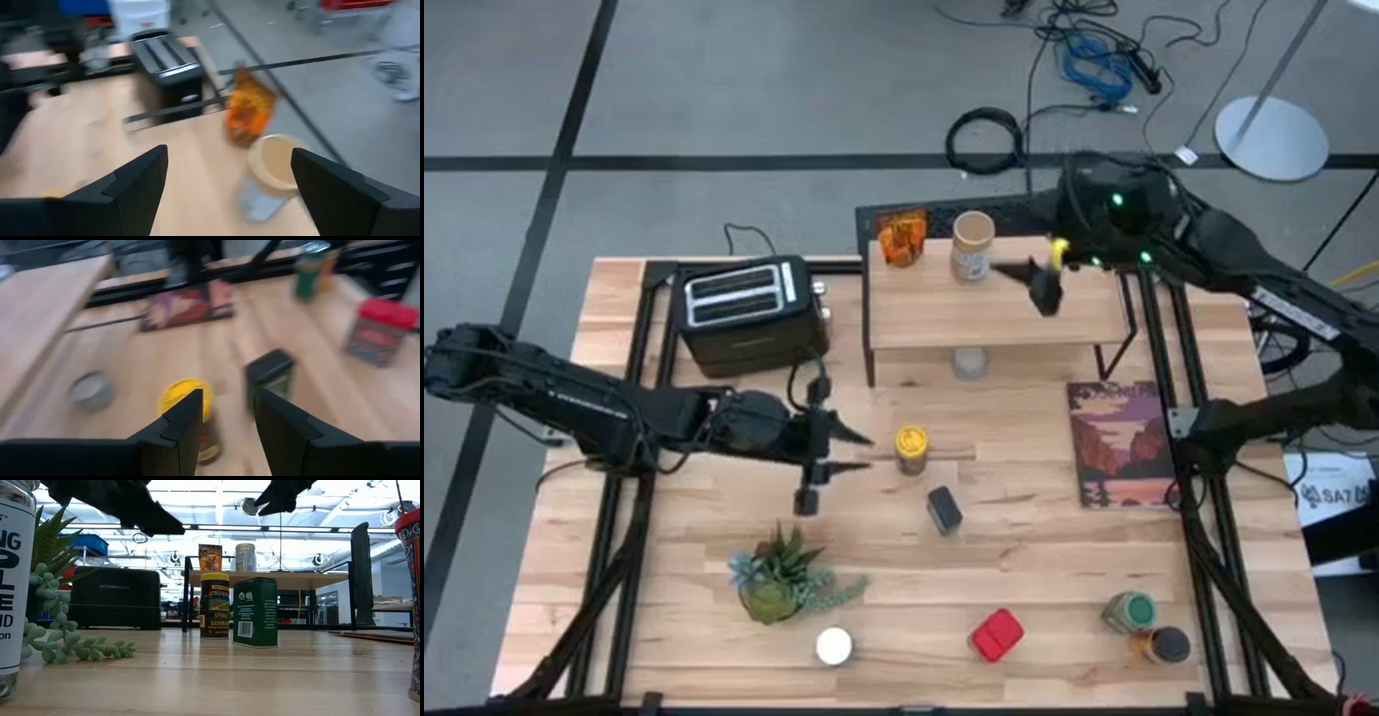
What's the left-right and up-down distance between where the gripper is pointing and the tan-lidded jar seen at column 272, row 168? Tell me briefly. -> Just 46 mm to the right and 55 mm down.
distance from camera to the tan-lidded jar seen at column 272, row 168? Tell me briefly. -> Roughly 197 mm from the viewpoint.
